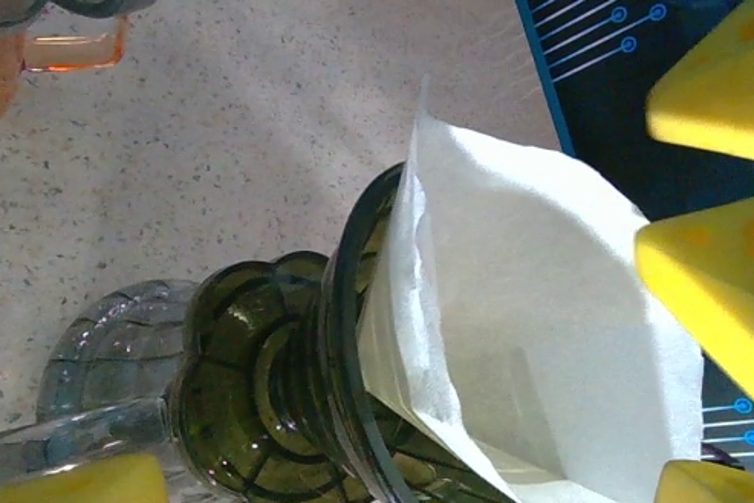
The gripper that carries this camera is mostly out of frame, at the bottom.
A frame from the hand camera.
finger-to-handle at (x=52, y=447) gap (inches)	4.9
